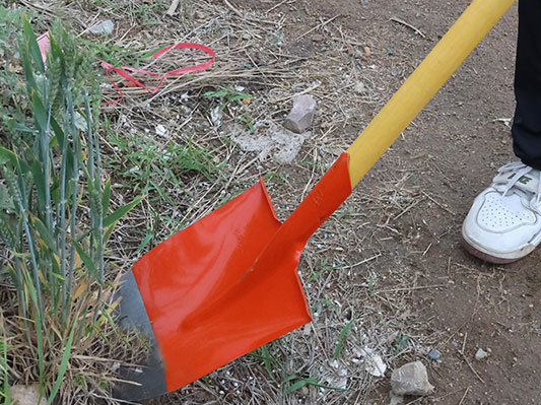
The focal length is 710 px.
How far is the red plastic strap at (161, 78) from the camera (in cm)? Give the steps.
Opposite edges: (110, 82), (215, 56)
Physical span ~ 32.6 cm
Span in the image = sqrt((215 - 110)**2 + (82 - 56)**2) = 108 px
Distance = focal length * physical span / span in the image = 710 * 32.6 / 108 = 214.3 cm
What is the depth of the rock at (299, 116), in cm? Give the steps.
Opposite edges: (310, 94), (293, 132)
Physical span ~ 12.3 cm
Span in the image = sqrt((310 - 293)**2 + (132 - 94)**2) = 42 px
Distance = focal length * physical span / span in the image = 710 * 12.3 / 42 = 207.9 cm
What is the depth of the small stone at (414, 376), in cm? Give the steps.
Opposite edges: (390, 386), (433, 386)
Physical span ~ 9.5 cm
Span in the image = 433 - 390 = 43 px
Distance = focal length * physical span / span in the image = 710 * 9.5 / 43 = 156.9 cm
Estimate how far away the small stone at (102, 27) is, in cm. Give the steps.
Opposite edges: (86, 31), (114, 24)
Physical span ~ 9.0 cm
Span in the image = sqrt((114 - 86)**2 + (31 - 24)**2) = 29 px
Distance = focal length * physical span / span in the image = 710 * 9.0 / 29 = 220.3 cm
